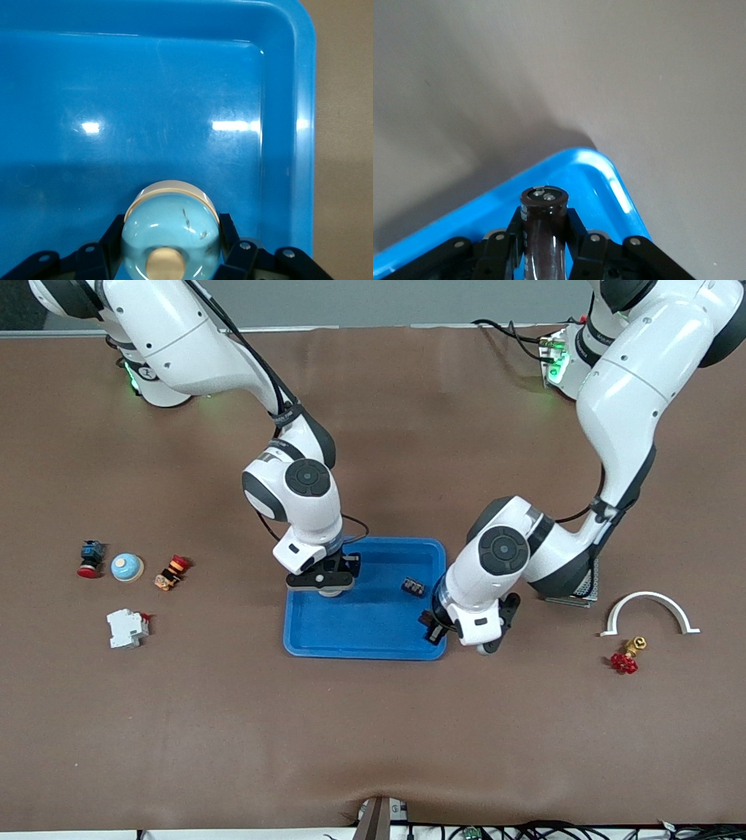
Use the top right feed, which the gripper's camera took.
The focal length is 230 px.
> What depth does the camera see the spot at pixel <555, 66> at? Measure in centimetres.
18.4
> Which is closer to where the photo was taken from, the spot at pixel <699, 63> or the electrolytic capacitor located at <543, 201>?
electrolytic capacitor located at <543, 201>
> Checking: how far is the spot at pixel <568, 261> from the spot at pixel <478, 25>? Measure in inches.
8.9
